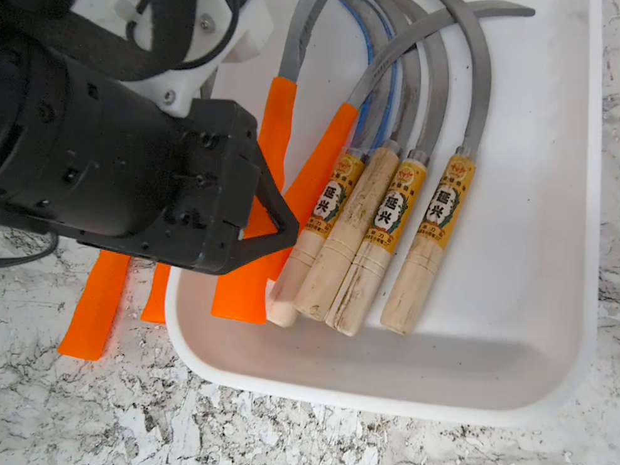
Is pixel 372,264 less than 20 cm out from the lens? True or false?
false
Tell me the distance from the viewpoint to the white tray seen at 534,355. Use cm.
24.8 cm
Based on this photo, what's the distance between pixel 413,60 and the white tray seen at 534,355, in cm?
23.8 cm
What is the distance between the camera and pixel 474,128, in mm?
308 mm
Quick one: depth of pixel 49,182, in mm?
142 mm
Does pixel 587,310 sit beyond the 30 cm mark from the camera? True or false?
false
